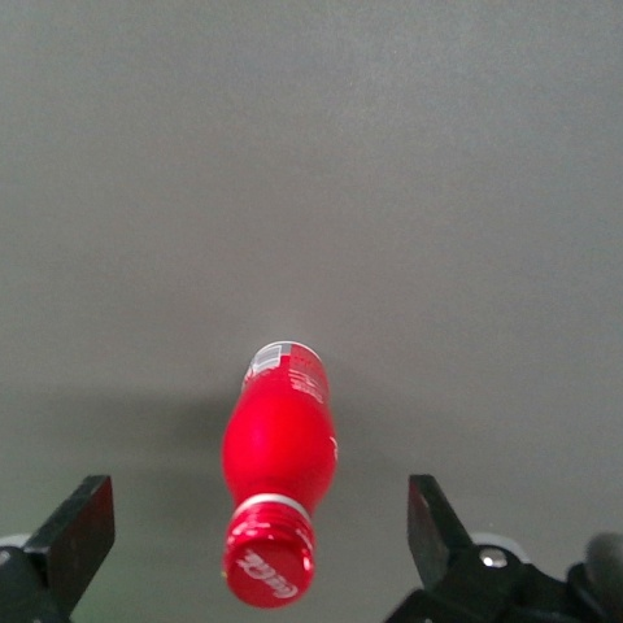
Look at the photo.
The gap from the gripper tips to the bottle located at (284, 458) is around four centimetres.
